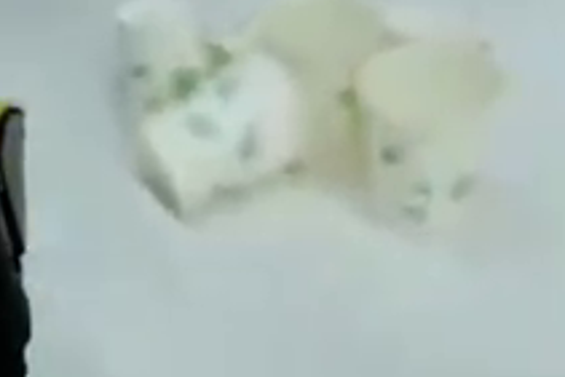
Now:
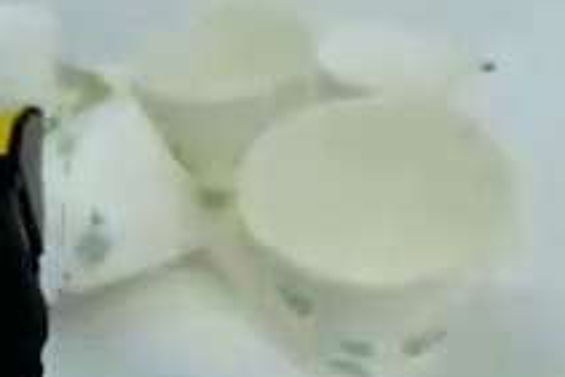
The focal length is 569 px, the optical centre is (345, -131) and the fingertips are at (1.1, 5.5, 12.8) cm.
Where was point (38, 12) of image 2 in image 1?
[176, 3]
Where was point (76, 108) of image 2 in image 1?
[216, 67]
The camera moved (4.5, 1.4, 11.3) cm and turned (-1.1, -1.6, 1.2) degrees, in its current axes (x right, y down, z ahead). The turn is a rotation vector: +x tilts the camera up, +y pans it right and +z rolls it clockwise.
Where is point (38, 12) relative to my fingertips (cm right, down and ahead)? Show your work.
In image 1: (176, 3)
Lens distortion: too large to triangulate
Estimated depth: about 22.1 cm
Right of the camera: about -13.6 cm
Down from the camera: about 6.3 cm
Offset = (right, down, depth) - fingertips = (-13.6, 6.3, 22.1) - (1.1, 5.5, 12.8) = (-14.7, 0.8, 9.3) cm
Between the fingers? no
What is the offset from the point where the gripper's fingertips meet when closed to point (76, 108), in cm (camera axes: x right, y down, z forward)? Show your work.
In image 1: (216, 67)
Lens distortion: too large to triangulate
Estimated depth: about 18.9 cm
Right of the camera: about -10.5 cm
Down from the camera: about 9.3 cm
Offset = (right, down, depth) - fingertips = (-10.5, 9.3, 18.9) - (1.1, 5.5, 12.8) = (-11.6, 3.8, 6.1) cm
Between the fingers? no
